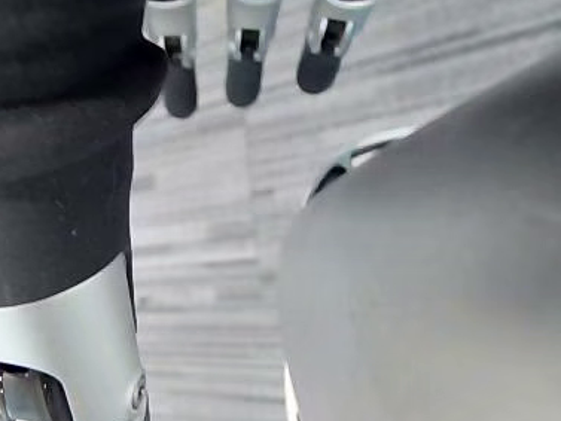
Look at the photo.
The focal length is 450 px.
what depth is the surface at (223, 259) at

Roughly 63.9 cm from the viewpoint.

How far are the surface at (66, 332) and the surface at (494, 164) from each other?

They're about 9.1 cm apart.

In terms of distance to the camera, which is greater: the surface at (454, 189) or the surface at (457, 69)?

My answer is the surface at (457, 69).

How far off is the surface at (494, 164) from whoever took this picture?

It's about 10.2 cm away.

